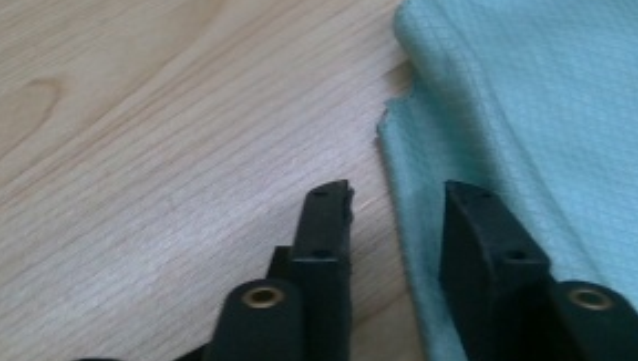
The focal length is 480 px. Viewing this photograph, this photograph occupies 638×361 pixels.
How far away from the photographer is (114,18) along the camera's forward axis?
5.44 inches

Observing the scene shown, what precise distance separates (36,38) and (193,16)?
43mm

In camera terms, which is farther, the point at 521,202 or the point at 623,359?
the point at 521,202

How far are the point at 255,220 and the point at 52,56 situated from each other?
0.073m

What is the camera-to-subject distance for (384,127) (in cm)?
11.1

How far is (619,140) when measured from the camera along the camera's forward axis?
10.3 centimetres

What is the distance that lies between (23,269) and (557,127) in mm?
126

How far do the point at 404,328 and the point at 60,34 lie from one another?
0.393ft

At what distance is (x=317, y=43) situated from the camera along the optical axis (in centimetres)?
13.3

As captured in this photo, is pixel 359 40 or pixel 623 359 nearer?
pixel 623 359

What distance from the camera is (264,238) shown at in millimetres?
114

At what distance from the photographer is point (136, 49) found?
134mm

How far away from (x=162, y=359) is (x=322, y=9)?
9.9 centimetres

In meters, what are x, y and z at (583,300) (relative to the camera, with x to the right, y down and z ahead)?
(0.039, 0.017, 0.067)

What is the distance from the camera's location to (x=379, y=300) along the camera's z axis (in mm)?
108

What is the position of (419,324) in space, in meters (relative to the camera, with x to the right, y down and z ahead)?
(0.022, 0.032, 0.104)

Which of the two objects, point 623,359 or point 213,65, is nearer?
point 623,359

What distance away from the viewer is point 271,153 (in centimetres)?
12.2

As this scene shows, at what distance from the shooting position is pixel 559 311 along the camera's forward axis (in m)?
0.063

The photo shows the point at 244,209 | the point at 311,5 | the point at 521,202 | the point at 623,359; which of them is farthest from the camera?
the point at 311,5

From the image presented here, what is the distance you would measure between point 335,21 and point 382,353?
8.9cm

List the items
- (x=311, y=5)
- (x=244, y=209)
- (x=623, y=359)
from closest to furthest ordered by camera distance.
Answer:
(x=623, y=359) → (x=244, y=209) → (x=311, y=5)

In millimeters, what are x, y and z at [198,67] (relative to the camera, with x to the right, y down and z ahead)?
(-32, -30, 132)
